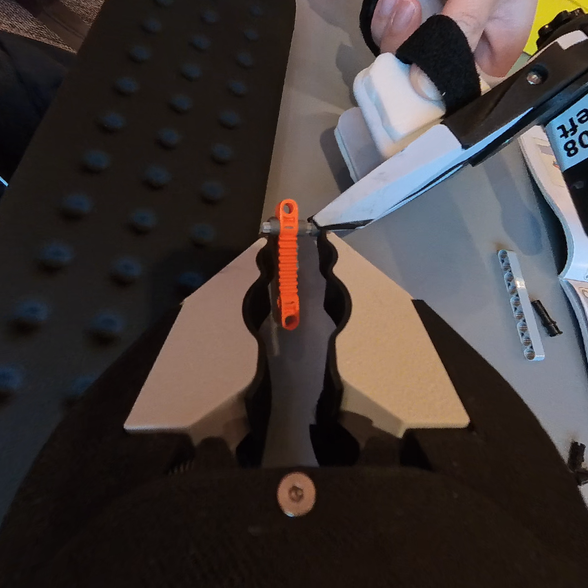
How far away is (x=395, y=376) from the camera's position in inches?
2.93

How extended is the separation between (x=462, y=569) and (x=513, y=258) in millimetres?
214

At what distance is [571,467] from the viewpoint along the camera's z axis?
0.188 meters

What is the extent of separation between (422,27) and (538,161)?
0.632 ft

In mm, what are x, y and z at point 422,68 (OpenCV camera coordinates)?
(53, -95, 127)

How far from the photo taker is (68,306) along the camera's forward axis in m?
0.117

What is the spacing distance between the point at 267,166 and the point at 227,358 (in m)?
0.113

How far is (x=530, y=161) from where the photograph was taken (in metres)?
0.251

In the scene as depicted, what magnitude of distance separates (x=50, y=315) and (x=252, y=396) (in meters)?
0.086

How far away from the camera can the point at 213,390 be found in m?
0.073

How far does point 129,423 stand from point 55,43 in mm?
1301

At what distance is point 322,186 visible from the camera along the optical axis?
0.189 m

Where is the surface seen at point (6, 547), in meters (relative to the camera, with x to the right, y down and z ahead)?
(-0.042, 0.037, 0.053)

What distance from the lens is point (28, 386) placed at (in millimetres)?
109

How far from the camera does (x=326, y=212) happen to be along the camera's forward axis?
139 mm

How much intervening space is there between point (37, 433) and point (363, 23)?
0.790ft

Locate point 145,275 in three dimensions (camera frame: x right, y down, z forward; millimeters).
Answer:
(-57, -8, 127)

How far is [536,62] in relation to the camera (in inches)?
4.56
